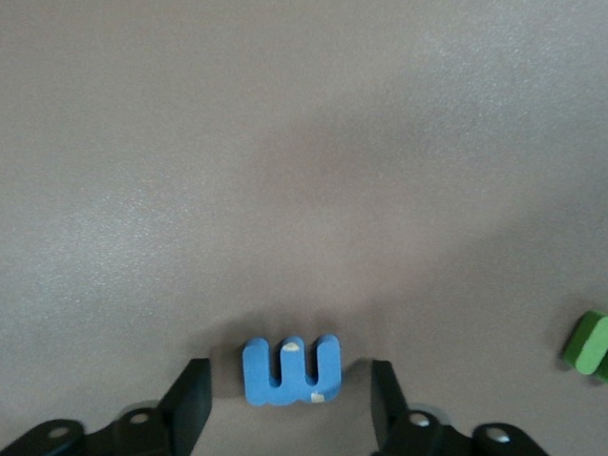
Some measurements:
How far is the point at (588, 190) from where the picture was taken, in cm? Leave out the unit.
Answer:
14.7
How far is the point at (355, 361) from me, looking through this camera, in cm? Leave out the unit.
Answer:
15.5
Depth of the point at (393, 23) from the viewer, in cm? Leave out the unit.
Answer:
14.5
